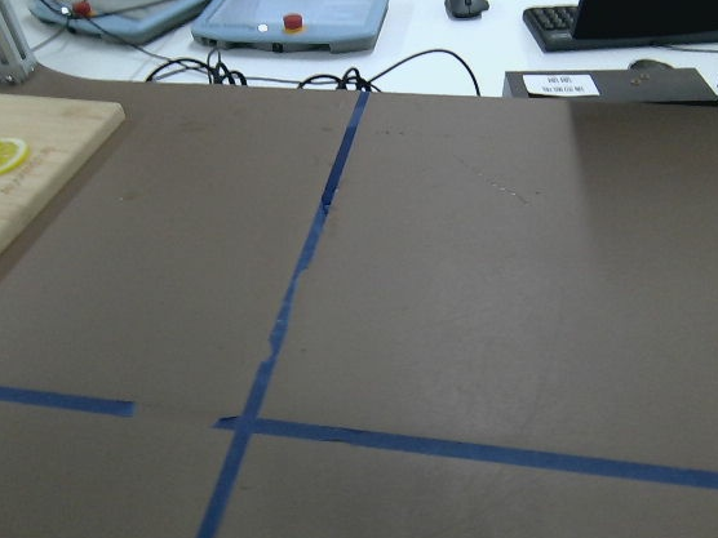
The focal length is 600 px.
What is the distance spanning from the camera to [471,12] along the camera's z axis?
0.998m

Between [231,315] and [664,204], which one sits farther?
[664,204]

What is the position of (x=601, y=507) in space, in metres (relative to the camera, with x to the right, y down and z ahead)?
(0.127, 0.125, 0.309)

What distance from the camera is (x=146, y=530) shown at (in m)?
0.311

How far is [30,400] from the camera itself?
372mm

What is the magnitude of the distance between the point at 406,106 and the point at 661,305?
1.044 feet

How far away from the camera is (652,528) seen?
0.983ft

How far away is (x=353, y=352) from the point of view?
1.270 ft

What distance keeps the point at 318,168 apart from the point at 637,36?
0.372 metres

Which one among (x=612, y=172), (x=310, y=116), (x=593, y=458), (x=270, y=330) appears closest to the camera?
(x=593, y=458)

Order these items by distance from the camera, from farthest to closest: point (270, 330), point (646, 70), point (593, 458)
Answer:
point (646, 70), point (270, 330), point (593, 458)

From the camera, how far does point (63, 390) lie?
1.234ft

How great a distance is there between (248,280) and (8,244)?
0.652 ft

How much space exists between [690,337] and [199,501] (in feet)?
1.048

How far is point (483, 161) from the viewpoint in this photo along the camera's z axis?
532 millimetres

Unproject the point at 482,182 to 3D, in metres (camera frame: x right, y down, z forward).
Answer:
(0.106, -0.074, 0.511)

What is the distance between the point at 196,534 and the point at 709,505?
0.268m

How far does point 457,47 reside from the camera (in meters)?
0.931

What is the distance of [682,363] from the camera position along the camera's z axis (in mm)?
371

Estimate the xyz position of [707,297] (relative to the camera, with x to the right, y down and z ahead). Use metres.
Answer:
(0.242, 0.020, 0.410)

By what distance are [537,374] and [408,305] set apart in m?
0.098

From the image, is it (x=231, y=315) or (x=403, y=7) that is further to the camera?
(x=403, y=7)

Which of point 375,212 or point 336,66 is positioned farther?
point 336,66
